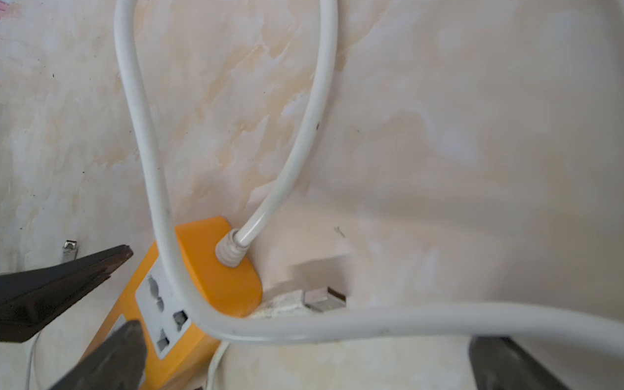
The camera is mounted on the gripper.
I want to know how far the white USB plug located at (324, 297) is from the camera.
Approximately 13.9 cm
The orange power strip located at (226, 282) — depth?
Approximately 14.9 cm
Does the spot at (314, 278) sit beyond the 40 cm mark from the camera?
No
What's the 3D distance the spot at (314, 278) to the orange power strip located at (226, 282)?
Approximately 3.9 cm
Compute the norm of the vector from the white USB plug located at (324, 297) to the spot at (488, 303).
Approximately 5.9 cm
